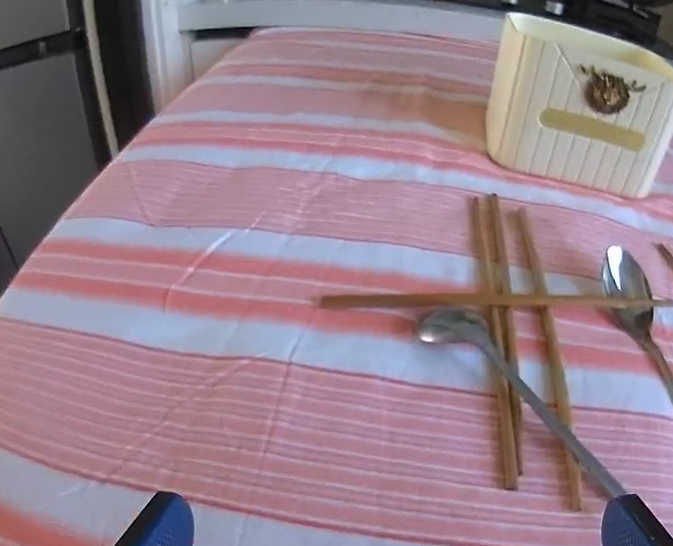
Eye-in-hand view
Q1. Find the distance between the surface at column 3, row 257 and the camera.
A1. 45.9 inches

Q2. Is the surface at column 467, row 307 more remote from the camera than the surface at column 111, row 417?
A2. yes

Q3. Find which of the surface at column 591, row 173 and the surface at column 45, row 375 lies farther from the camera.
A3. the surface at column 591, row 173

Q4. Need the closer of the surface at column 119, row 368 and the surface at column 36, row 236 to the camera.
A4. the surface at column 119, row 368

Q5. Taking depth into account, what's the distance between the surface at column 591, row 173 and the surface at column 36, row 236?
A5. 47.9 inches

